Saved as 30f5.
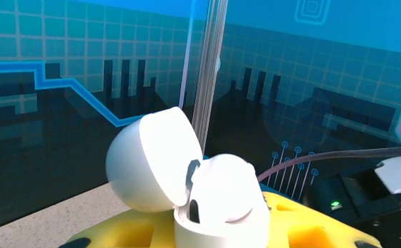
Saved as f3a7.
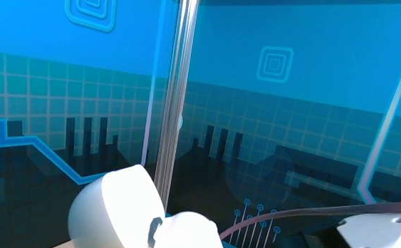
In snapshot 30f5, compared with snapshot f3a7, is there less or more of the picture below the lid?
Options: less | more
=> more
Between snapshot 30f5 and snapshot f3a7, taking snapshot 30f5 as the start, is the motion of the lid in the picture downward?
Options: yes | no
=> yes
